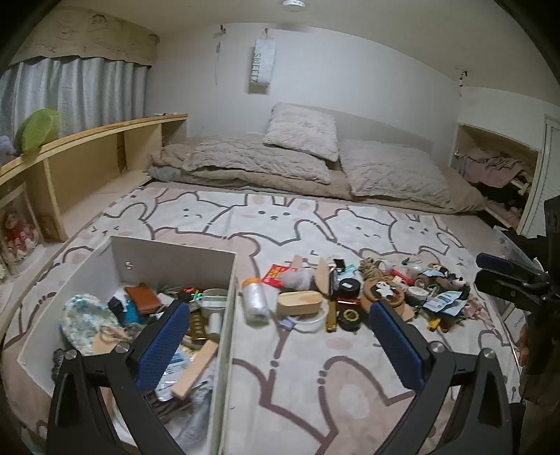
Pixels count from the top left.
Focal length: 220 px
(1) Is there an open white rectangular box in view?
Solution: yes
(2) Figure out whether the oval light-wood case or pixel (303, 99) is nearer the camera.
Solution: the oval light-wood case
